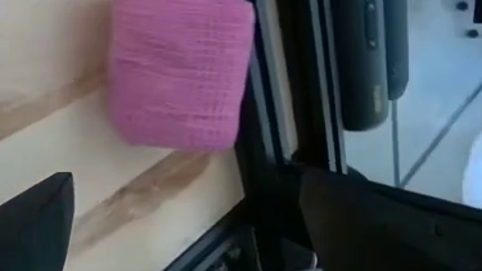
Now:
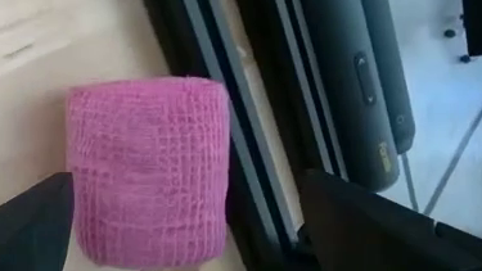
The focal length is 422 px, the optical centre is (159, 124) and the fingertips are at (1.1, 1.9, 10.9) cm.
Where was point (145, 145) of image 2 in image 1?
[183, 45]
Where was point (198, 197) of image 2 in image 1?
[221, 94]
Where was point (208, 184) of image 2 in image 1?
[230, 85]
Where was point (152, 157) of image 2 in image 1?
[187, 55]
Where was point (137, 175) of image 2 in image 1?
[173, 69]
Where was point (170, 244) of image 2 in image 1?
[193, 129]
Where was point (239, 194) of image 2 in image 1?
[247, 110]
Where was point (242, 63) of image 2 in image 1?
out of view
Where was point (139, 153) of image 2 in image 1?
[176, 51]
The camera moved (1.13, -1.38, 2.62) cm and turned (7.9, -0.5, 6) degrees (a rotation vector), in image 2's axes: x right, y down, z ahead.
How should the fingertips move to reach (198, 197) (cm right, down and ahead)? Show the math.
Match in image 1: (221, 94)
Lens distortion: small
Corrected for the turn = (221, 94) rotated by (-7.9, 0.5, -6) degrees = (224, 146)
Disparity in y = 146 - 197 = -51 px
Pixels from centre = 146 - 124 = 22 px
Depth = (focal length · move down - pixels from centre · move ahead) / disparity = (422 · (-1.38) - 22 · 2.62) / (-51) = (-582.36 - 57.64) / (-51) = -640 / (-51) = 12.5 cm
Right of the camera = (x - centre x) · depth / focal length = (198 - 159) · 12.5 / 422 = 1.2 cm
Down from the camera = (y - centre y) · depth / focal length = (197 - 124) · 12.5 / 422 = 2.2 cm
From the fingertips = (right, down, depth) - fingertips = (1.2, 2.2, 12.5) - (1.1, 1.9, 10.9) = (0.1, 0.3, 1.6) cm
Between the fingers? maybe
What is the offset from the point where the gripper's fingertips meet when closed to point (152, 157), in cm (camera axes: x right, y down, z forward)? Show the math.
Match in image 1: (187, 55)
Lens distortion: small
Corrected for the turn = (187, 55) rotated by (-7.9, 0.5, -6) degrees = (186, 111)
Disparity in y = 111 - 157 = -46 px
Pixels from centre = 111 - 124 = -13 px
Depth = (focal length · move down - pixels from centre · move ahead) / disparity = (422 · (-1.38) - (-13) · 2.62) / (-46) = (-582.36 - (-34.06)) / (-46) = -548.3 / (-46) = 11.9 cm
Right of the camera = (x - centre x) · depth / focal length = (152 - 159) · 11.9 / 422 = -0.2 cm
Down from the camera = (y - centre y) · depth / focal length = (157 - 124) · 11.9 / 422 = 0.9 cm
From the fingertips = (right, down, depth) - fingertips = (-0.2, 0.9, 11.9) - (1.1, 1.9, 10.9) = (-1.3, -1.0, 1.0) cm
Between the fingers? maybe
